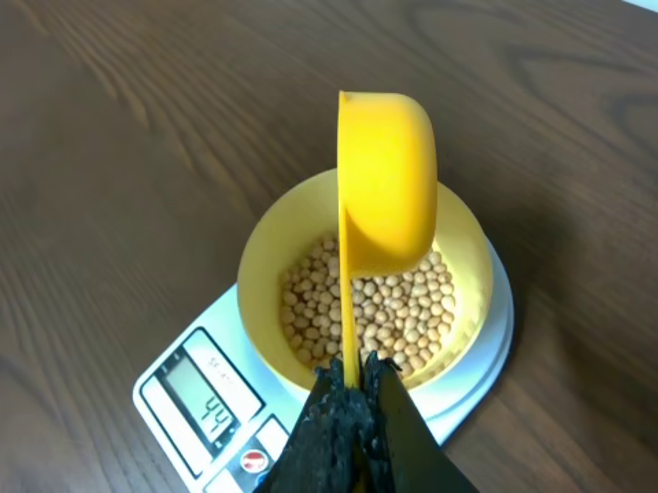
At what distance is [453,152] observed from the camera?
32.6 centimetres

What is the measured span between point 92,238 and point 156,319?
0.10 meters

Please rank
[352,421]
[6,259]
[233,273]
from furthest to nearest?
[6,259]
[233,273]
[352,421]

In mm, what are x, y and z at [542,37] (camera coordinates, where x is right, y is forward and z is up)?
(177, 360, 174)

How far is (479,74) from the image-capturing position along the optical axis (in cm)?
35.5

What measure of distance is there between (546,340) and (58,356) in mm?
321

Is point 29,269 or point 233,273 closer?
point 233,273

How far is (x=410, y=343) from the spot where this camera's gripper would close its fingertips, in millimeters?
137

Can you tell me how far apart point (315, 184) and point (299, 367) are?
3.68 inches

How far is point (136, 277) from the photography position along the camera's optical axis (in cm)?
33.1

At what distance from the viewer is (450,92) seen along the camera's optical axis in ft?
1.16

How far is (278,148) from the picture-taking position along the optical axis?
0.36 m

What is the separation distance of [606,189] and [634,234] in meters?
0.04

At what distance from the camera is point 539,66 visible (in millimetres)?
347

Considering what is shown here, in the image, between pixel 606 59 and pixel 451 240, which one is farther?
pixel 606 59

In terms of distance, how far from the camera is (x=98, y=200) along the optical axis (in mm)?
373

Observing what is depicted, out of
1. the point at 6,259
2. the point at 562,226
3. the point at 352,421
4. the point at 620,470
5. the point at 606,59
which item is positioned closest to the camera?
the point at 352,421

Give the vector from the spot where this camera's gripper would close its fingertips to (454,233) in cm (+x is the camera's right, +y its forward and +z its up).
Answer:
(5.9, 12.3, 4.1)

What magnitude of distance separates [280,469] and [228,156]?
331 mm

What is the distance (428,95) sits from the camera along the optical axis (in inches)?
13.99

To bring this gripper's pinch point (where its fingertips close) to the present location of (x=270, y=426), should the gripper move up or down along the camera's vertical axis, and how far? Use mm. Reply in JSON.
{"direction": "down", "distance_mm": 64}

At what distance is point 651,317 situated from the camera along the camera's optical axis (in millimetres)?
247

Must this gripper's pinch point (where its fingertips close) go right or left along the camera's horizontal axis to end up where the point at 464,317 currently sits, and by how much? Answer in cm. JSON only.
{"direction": "right", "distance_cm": 6.5}

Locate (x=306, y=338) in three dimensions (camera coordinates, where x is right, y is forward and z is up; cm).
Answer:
(-1.2, 23.6, -4.9)

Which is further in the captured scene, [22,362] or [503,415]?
[22,362]

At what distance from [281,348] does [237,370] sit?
5.2cm

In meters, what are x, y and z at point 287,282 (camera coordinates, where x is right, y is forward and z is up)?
(-0.023, 0.247, -0.020)
